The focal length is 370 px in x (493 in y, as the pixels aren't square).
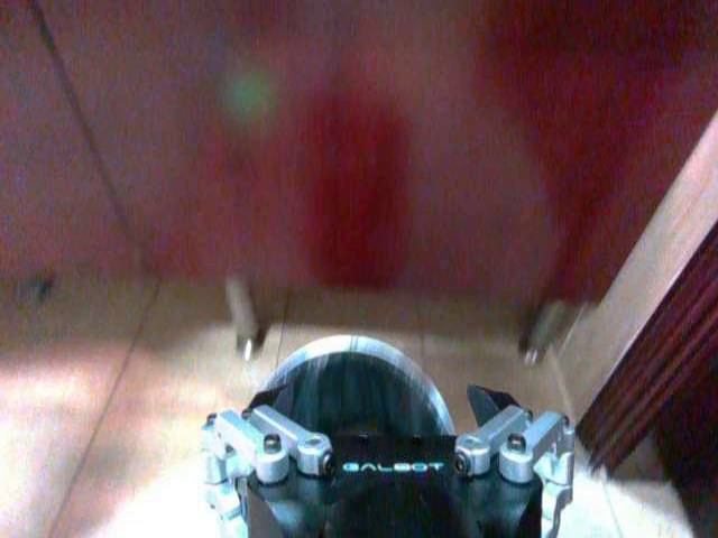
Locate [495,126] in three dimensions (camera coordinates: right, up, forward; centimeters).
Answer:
(16.4, 13.9, 44.6)

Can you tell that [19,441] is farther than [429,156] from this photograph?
Yes

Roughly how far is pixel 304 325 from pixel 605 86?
0.594 meters

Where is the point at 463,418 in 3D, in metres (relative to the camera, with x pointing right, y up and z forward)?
(0.191, -0.197, 0.681)

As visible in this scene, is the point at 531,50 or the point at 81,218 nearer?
the point at 531,50

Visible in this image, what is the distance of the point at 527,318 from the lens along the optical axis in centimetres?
81.7

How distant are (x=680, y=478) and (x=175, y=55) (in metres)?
0.860

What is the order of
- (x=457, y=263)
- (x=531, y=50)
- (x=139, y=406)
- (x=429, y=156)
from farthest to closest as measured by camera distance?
(x=139, y=406)
(x=457, y=263)
(x=429, y=156)
(x=531, y=50)

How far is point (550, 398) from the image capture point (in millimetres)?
710

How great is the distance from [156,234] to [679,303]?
0.719 metres

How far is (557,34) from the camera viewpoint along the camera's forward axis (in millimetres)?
388

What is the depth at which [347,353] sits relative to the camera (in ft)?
1.398

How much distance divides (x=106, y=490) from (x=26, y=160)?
389 millimetres

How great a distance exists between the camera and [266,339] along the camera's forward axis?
75.7 centimetres

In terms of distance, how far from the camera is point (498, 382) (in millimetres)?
728

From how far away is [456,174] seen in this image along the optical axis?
483 millimetres

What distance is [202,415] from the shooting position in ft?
2.179

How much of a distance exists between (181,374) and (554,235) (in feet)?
2.237

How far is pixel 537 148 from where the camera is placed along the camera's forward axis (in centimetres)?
46.2

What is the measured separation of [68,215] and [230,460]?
532mm

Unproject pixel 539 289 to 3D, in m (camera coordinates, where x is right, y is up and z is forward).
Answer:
(0.293, -0.015, 0.601)

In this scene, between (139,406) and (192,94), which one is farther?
(139,406)

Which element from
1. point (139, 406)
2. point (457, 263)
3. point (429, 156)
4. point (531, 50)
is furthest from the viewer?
point (139, 406)
